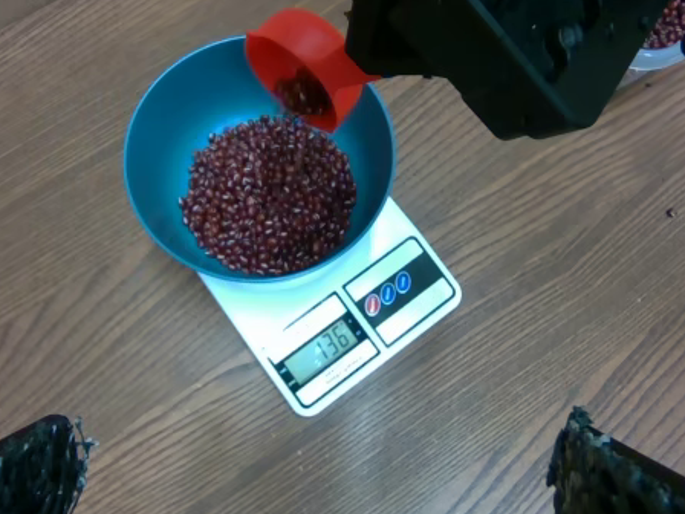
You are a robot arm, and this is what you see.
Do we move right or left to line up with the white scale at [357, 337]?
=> Right
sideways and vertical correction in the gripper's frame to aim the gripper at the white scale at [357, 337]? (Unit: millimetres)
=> 26 millimetres right / 130 millimetres down
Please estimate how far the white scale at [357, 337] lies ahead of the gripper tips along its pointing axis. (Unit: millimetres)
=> Approx. 230 millimetres
